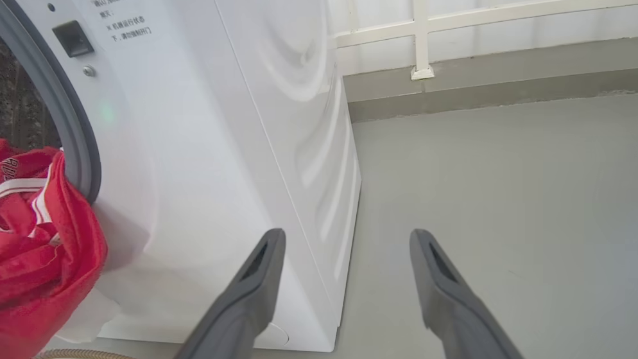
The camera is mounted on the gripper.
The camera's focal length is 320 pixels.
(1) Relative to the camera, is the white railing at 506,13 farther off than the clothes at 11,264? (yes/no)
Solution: yes
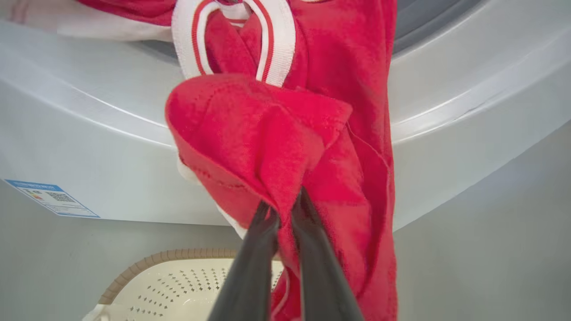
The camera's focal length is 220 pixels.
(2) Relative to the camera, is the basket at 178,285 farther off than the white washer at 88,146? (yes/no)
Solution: yes
